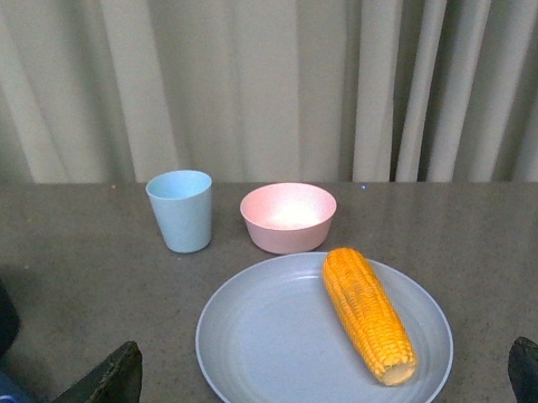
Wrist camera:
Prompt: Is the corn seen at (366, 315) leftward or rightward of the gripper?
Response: right

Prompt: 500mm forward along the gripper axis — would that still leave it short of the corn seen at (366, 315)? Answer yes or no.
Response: no

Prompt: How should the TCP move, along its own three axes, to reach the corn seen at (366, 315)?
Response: 60mm right / 170mm down / 229mm forward

